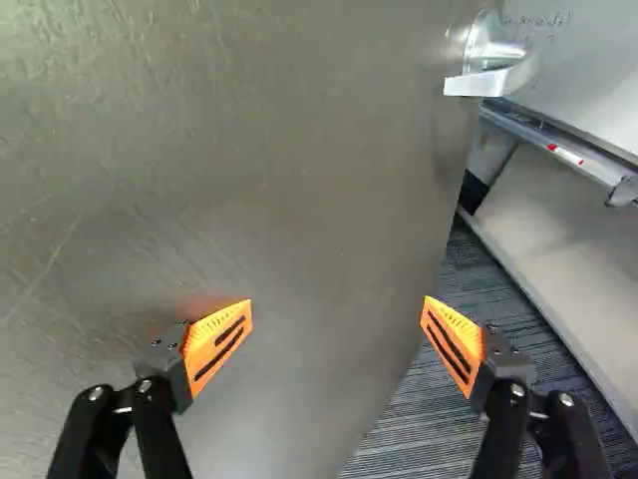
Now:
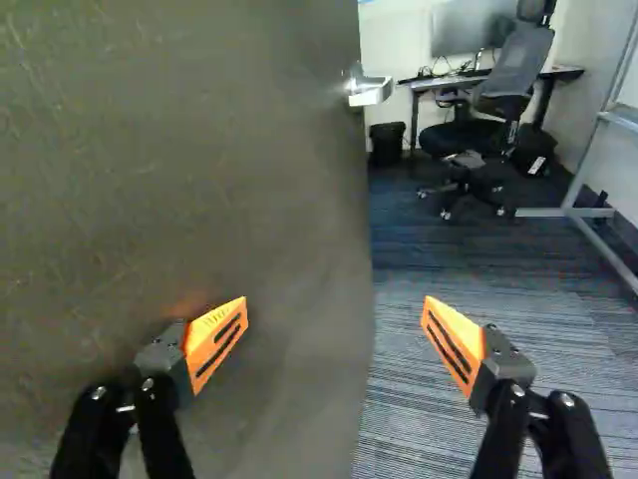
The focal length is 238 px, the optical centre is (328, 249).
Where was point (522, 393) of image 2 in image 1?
on the gripper
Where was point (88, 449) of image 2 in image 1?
on the gripper
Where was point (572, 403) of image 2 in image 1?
on the gripper
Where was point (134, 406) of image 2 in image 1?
on the gripper
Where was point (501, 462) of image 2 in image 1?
on the gripper
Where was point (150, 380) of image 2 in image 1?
on the gripper
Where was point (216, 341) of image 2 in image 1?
on the gripper
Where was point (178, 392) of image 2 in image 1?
on the gripper
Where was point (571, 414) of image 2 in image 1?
on the gripper
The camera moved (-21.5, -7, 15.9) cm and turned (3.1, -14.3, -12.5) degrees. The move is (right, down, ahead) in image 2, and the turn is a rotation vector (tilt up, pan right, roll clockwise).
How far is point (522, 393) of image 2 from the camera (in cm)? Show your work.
Match in image 1: it moves with the camera, so can't triangulate
Depth ≈ 10.2 cm
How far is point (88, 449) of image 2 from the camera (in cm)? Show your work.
Match in image 1: it moves with the camera, so can't triangulate
Depth ≈ 7.9 cm
